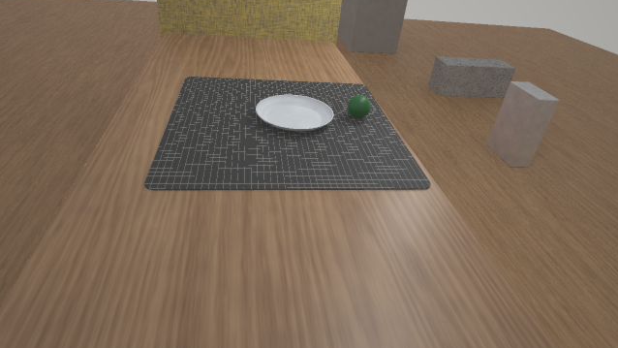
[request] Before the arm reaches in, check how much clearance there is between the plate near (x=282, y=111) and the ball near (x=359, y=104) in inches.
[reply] 1.3
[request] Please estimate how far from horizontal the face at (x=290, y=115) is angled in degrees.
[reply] 0
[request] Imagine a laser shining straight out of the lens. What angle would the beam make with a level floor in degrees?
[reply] 35
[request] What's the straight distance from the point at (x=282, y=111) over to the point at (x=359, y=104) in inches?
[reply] 6.1
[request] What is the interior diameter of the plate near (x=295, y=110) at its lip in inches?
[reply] 5.8
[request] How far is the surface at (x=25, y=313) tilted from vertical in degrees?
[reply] 90
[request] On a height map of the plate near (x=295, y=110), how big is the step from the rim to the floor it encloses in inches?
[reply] 0.6
